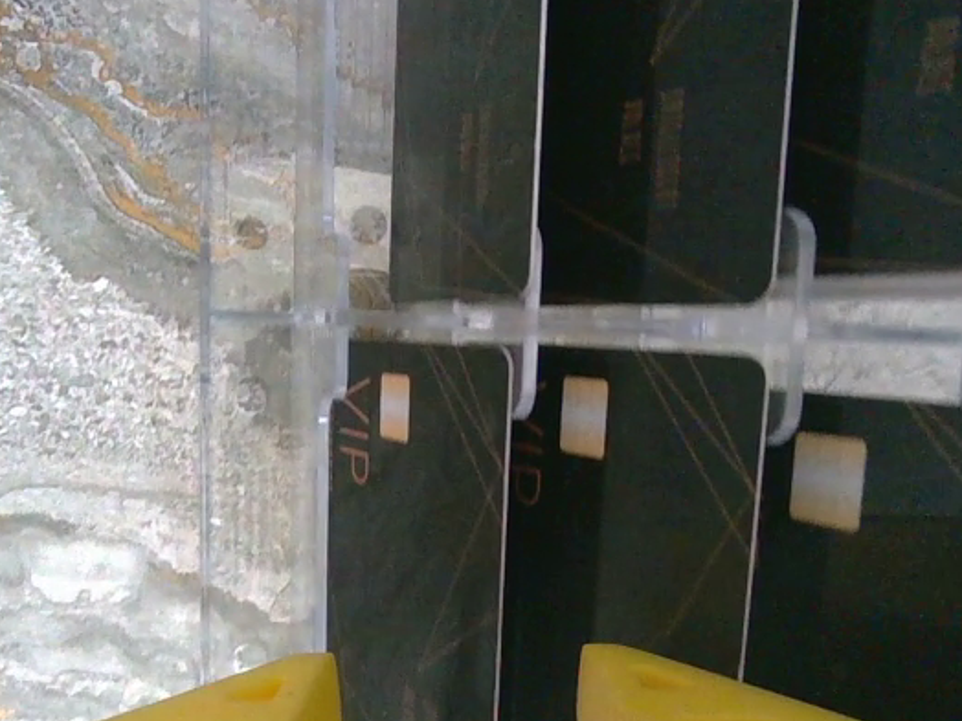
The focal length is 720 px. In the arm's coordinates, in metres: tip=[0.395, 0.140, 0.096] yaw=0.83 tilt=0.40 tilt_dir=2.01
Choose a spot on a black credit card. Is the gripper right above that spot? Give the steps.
Black credit card: pixel (667, 66)
Where the gripper would land: (446, 646)
Error right in the picture ≈ 0.025 m
Error up in the picture ≈ 0.077 m
Picture right, in the arm's axes = (cos(yaw), sin(yaw)) = (cos(0.83), sin(0.83)) = (0.675, 0.738)
Picture up, in the arm's axes = (-sin(yaw), cos(yaw)) = (-0.738, 0.675)
Move = error right · picture right + error up · picture up = 0.025 · (0.675, 0.738) + 0.077 · (-0.738, 0.675) = (-0.040, 0.070) m
New position = tip + move = (0.395, 0.140) + (-0.040, 0.070) = (0.355, 0.210) m
Distance to move = √((-0.040)² + 0.070²) = 0.081 m
Lined up (within 0.02 m)? 0.081 ≥ 0.02, so no
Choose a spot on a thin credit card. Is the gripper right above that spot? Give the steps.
Thin credit card: pixel (896, 622)
Where the gripper would land: (446, 646)
Error right in the picture ≈ 0.042 m
Error up in the picture ≈ 0.014 m
Picture right, in the arm's axes = (cos(yaw), sin(yaw)) = (cos(0.83), sin(0.83)) = (0.675, 0.738)
Picture up, in the arm's axes = (-sin(yaw), cos(yaw)) = (-0.738, 0.675)
Move = error right · picture right + error up · picture up = 0.042 · (0.675, 0.738) + 0.014 · (-0.738, 0.675) = (0.018, 0.040) m
New position = tip + move = (0.395, 0.140) + (0.018, 0.040) = (0.413, 0.180) m
Distance to move = √(0.018² + 0.040²) = 0.044 m
Lined up (within 0.02 m)? 0.044 ≥ 0.02, so no
